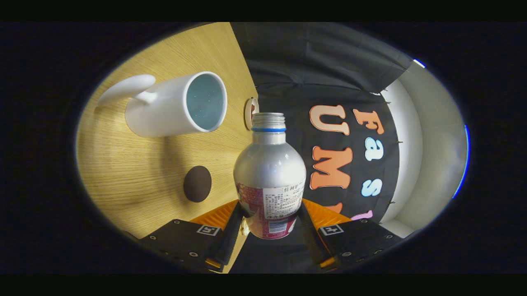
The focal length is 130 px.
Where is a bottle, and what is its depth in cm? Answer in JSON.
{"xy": [269, 167], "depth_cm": 9.8}
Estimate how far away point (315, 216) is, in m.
0.10
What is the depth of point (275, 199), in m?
0.10
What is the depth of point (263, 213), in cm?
10.7
